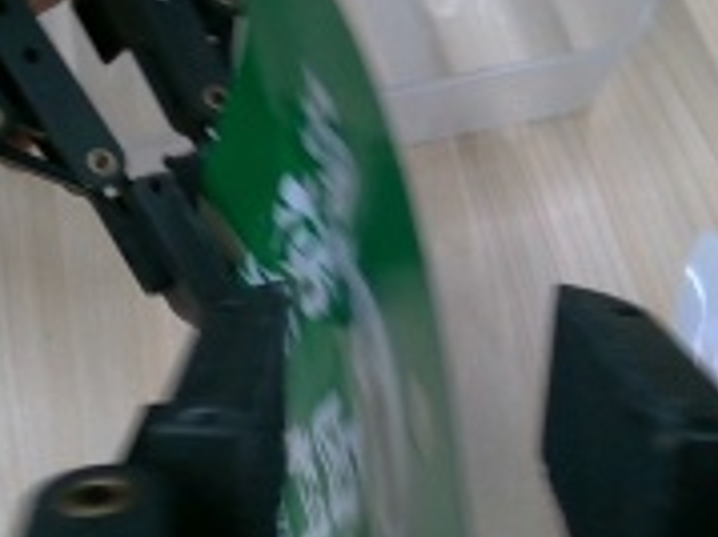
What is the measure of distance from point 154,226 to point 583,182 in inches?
8.75

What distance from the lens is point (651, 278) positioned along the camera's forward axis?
0.33 metres

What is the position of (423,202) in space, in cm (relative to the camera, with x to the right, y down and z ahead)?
(2.5, -2.6, 34.6)

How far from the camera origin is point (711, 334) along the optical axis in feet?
0.91

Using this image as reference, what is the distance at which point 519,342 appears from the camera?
32.0 cm

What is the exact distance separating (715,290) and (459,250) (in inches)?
3.77

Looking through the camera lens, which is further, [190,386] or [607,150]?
[607,150]

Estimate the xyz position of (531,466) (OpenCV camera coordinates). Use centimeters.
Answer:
(5.9, 6.8, 30.0)

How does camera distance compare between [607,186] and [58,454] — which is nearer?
[58,454]

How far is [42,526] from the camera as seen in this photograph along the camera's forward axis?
0.209 ft

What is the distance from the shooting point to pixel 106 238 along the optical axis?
33.5 cm

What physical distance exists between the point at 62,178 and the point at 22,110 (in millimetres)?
15

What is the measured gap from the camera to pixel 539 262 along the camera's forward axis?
33.5 centimetres

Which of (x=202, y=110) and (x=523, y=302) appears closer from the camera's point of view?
(x=202, y=110)

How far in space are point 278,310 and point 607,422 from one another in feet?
0.12

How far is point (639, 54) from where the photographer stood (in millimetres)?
380

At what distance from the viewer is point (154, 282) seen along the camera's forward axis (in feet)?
0.60
